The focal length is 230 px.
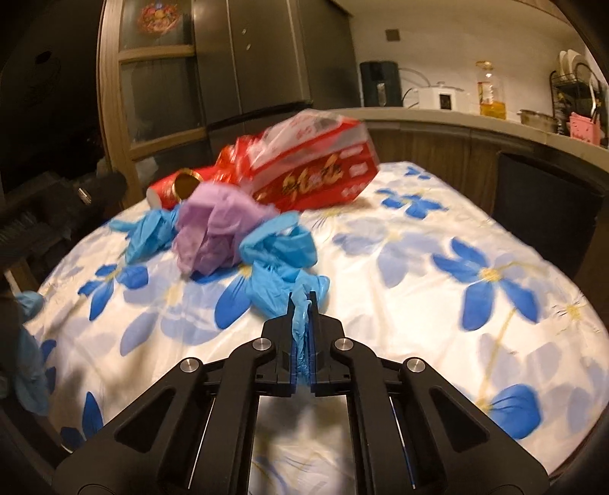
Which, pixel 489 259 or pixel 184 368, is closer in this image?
pixel 184 368

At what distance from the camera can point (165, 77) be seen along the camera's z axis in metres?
0.944

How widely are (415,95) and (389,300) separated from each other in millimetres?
1325

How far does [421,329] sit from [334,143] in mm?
201

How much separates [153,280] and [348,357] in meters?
0.184

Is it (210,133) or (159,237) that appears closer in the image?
(159,237)

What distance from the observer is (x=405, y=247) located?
0.192m

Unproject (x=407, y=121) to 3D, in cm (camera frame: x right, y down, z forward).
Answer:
(41.4, -47.3, 74.9)

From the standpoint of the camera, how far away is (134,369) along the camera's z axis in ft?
0.336

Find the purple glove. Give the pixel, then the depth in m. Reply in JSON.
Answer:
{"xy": [213, 236], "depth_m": 0.180}

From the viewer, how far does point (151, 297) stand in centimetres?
16.0

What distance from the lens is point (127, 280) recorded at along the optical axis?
17.5cm

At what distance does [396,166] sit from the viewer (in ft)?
1.701

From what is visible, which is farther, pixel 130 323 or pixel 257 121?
pixel 257 121

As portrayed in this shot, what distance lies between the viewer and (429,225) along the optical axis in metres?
0.219

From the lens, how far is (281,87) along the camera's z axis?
0.818 meters

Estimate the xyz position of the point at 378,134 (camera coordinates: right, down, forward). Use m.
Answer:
(0.315, -0.442, 0.847)

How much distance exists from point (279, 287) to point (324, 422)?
0.089m
